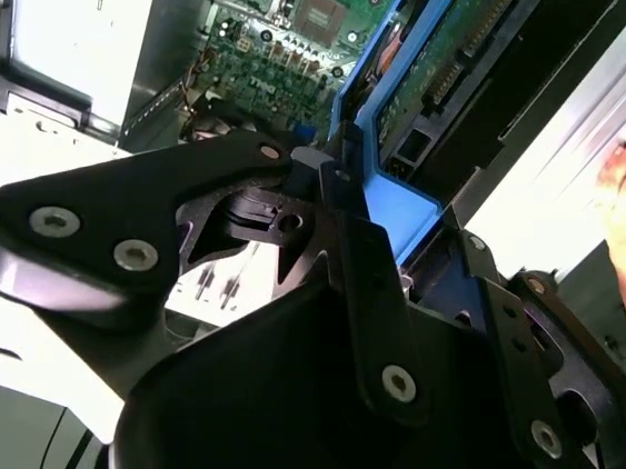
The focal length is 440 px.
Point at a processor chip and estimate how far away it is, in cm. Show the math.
Location: (319, 18)
Endpoints: (299, 9), (339, 27)
Size in the image = √((339 - 299)² + (27 - 9)²) = 44 px
True size ≈ 4.0 cm
Depth = focal length × true size / size in the image = 440 × 4.0 / 44 = 40.0 cm
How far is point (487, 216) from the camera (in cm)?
54.0
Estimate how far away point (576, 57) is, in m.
0.266
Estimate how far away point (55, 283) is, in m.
0.062
